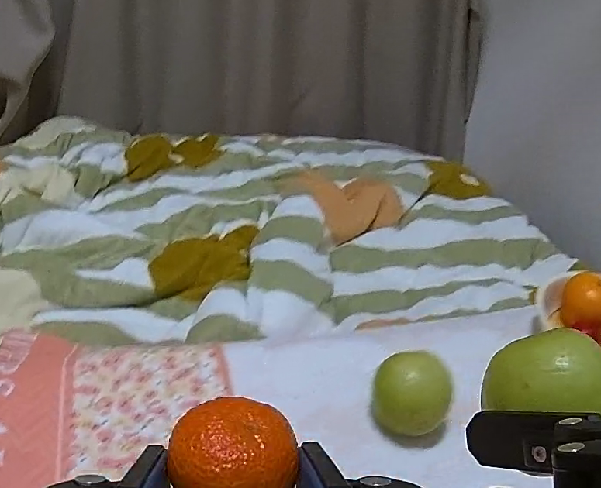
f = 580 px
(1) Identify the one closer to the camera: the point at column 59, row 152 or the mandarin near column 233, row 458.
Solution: mandarin near column 233, row 458
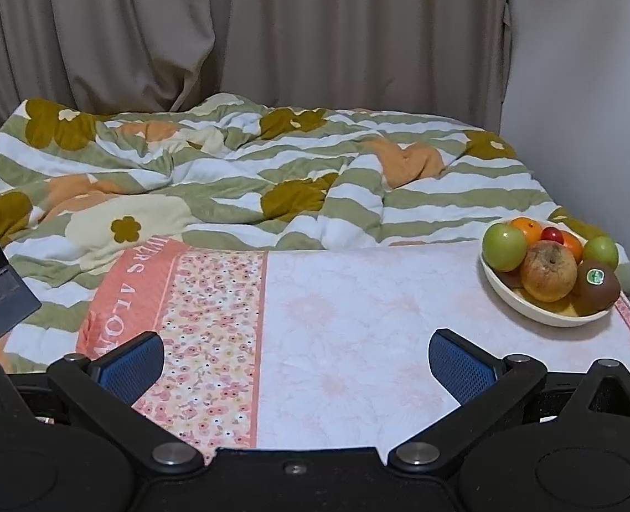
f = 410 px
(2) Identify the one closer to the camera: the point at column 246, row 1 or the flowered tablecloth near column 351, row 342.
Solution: flowered tablecloth near column 351, row 342
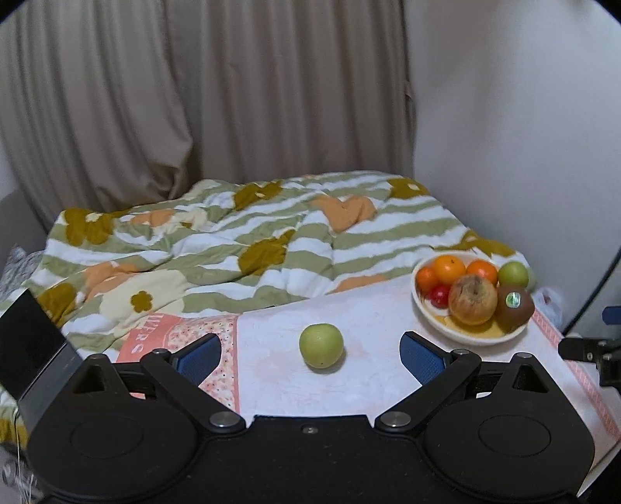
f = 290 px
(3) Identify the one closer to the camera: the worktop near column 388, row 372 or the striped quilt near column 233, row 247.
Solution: worktop
